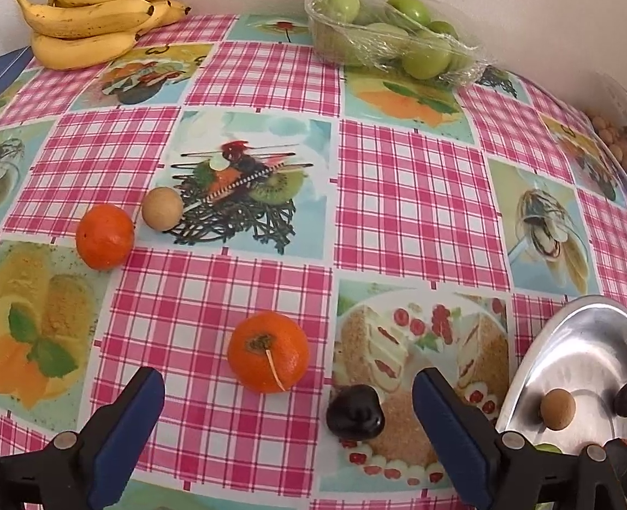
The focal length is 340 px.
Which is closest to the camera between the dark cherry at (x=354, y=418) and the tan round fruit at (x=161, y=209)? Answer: It looks like the dark cherry is nearer.
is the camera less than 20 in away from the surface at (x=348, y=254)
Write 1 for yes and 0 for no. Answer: 1
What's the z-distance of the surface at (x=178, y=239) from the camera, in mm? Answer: I'd say 187 mm.
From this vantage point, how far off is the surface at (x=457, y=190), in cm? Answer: About 22.9 cm.
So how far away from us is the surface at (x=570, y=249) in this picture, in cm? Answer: I'd estimate 22.4 cm.
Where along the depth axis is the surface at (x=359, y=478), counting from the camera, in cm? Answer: Estimated at 14.0 cm.
